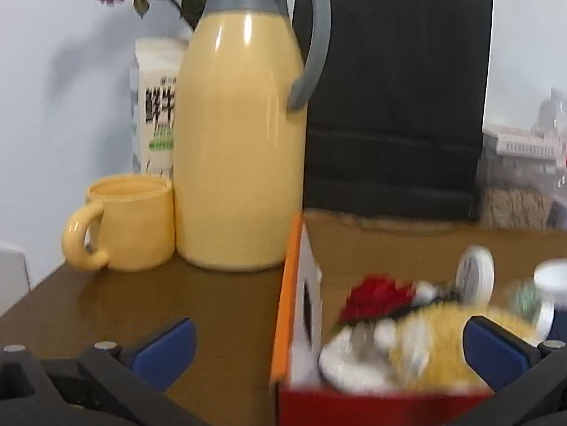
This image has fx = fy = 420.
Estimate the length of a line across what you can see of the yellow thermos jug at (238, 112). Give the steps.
Real size ~ 12.8 cm
Edge pixels: (175, 102), (306, 123)
Size in the image = sqrt((306 - 175)**2 + (123 - 102)**2) = 133 px
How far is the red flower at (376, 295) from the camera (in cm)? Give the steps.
Real size ~ 5.4 cm
Edge pixels: (345, 303), (413, 287)
Size in the image = sqrt((413 - 345)**2 + (303 - 287)**2) = 70 px
Distance = focal length * real size / size in the image = 420 * 5.4 / 70 = 32.4 cm
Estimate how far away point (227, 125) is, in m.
0.36
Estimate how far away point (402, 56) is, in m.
0.49
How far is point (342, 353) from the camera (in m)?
0.25
